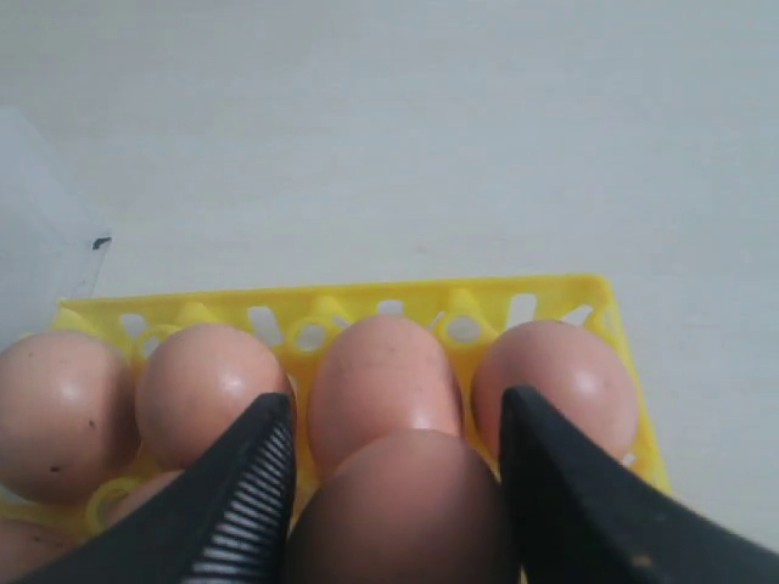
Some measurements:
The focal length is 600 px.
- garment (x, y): garment not visible
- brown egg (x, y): (408, 512)
